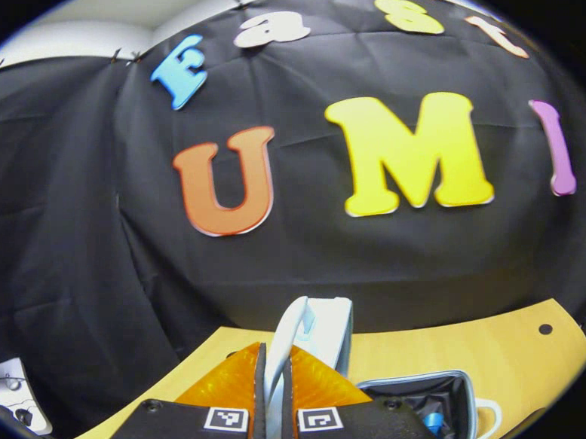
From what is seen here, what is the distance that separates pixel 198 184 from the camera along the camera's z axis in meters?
0.588

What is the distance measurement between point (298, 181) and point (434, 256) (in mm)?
345

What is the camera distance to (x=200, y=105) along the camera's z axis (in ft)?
1.847

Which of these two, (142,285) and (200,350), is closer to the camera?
(200,350)

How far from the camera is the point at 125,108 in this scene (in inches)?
24.75

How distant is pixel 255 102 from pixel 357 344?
2.308 ft

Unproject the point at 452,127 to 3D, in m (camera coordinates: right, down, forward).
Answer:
(0.341, -0.231, 0.391)

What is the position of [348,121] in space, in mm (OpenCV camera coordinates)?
(118, -239, 462)

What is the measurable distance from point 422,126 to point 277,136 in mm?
321

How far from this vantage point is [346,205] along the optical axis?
0.484 meters

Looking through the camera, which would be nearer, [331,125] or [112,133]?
[331,125]

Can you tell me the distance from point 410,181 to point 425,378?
0.423 metres

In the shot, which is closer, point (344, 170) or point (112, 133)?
point (344, 170)

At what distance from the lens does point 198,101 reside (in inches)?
22.17

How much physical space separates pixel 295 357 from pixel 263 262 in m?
0.450

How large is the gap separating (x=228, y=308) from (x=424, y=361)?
52.5 centimetres

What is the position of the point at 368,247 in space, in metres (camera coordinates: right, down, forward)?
(0.158, 0.064, 0.479)

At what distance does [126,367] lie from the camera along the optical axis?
1.715 ft

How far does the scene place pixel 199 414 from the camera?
0.156 feet

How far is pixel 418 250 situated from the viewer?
44.7cm

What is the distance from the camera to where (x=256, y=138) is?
0.527m
